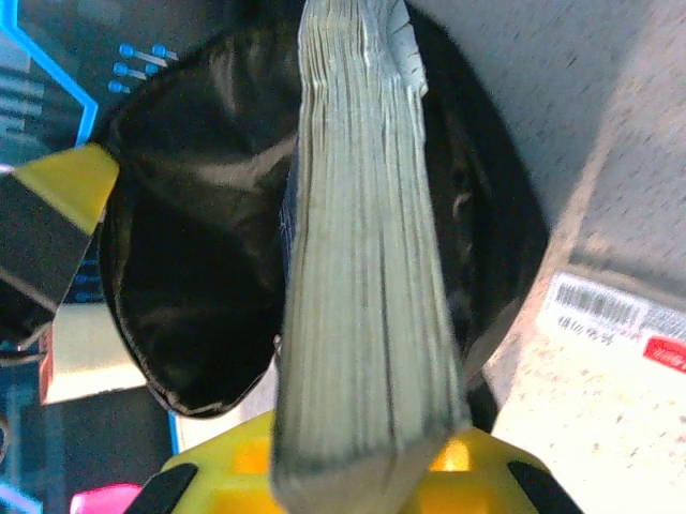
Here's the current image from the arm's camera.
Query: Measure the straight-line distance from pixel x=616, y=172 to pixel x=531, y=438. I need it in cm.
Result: 16.7 centimetres
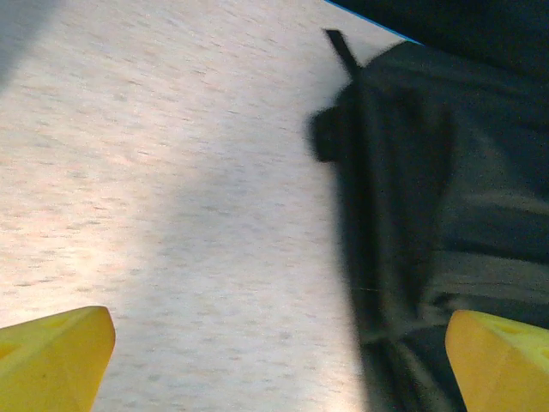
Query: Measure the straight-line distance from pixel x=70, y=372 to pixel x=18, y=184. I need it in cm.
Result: 20.6 centimetres
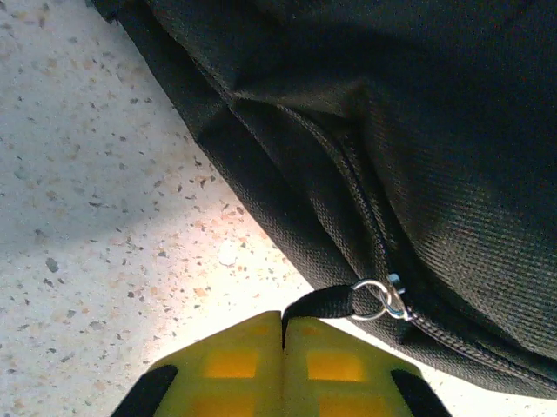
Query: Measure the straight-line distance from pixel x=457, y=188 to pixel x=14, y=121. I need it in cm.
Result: 13.6 centimetres
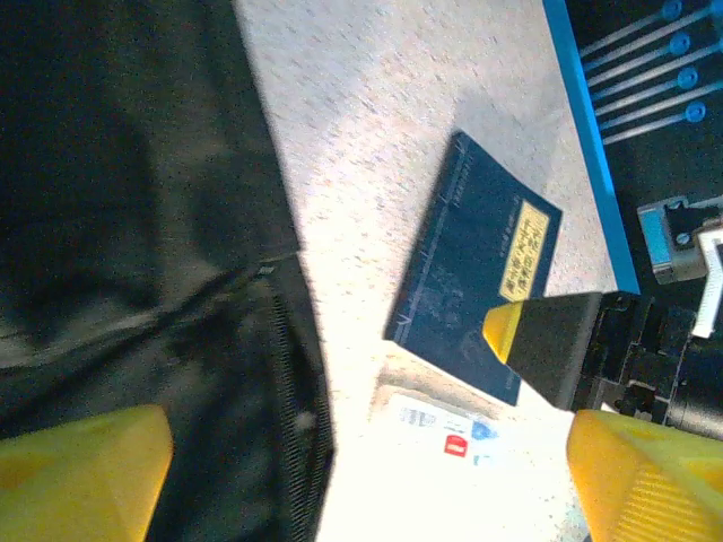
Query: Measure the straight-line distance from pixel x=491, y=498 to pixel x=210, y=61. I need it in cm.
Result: 35.0 centimetres
